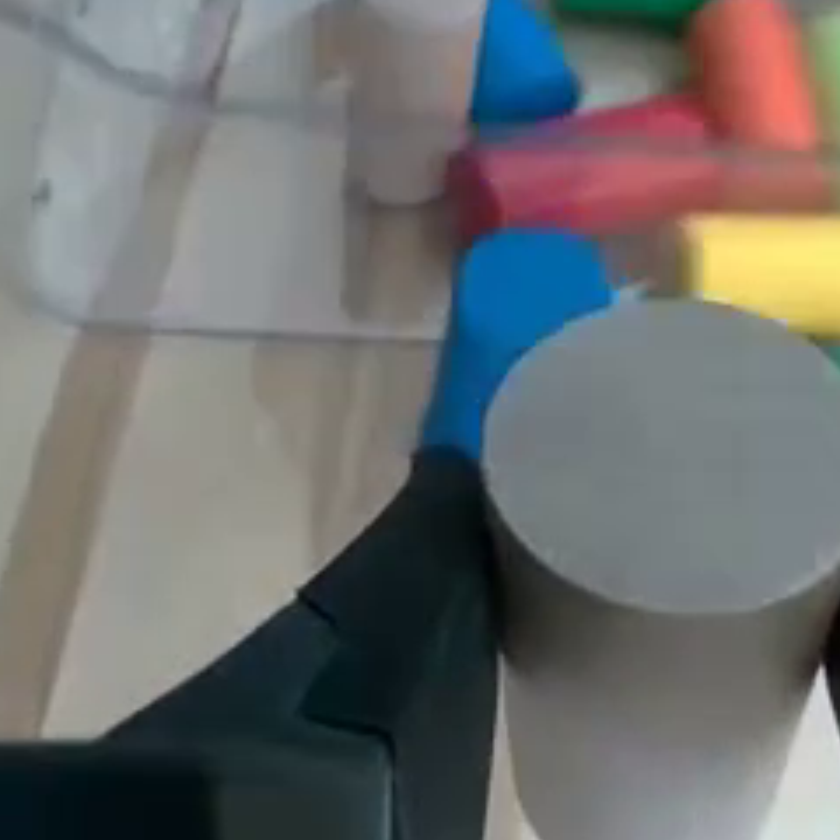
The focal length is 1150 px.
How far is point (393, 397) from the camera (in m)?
0.263
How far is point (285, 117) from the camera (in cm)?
30.5
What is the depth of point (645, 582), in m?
0.078
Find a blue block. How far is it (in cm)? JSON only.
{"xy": [530, 271], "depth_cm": 21.4}
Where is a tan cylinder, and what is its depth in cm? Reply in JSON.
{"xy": [680, 456], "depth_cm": 8.5}
